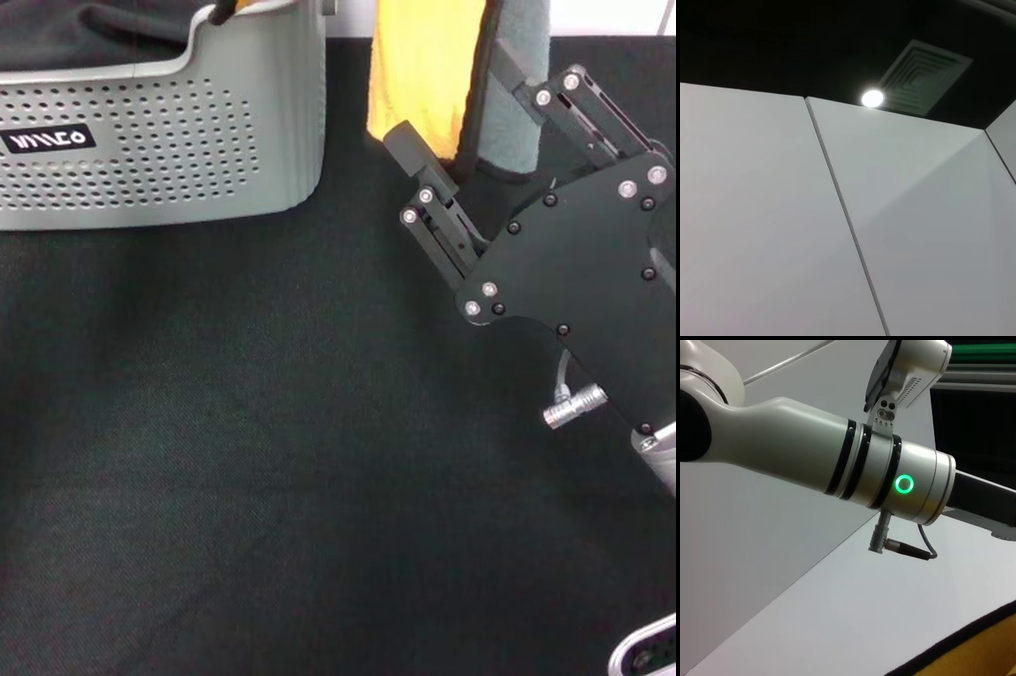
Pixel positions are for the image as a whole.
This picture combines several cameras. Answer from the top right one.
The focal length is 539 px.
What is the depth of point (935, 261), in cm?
68.8
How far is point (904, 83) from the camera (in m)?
2.727
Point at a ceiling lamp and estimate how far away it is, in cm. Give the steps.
Location: (872, 97)
Opposite edges: (861, 98), (883, 98)
Span in the image = 883 - 861 = 22 px
True span ≈ 11.6 cm
Distance = focal length * true span / span in the image = 539 * 11.6 / 22 = 284.2 cm
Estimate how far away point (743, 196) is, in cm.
59.2
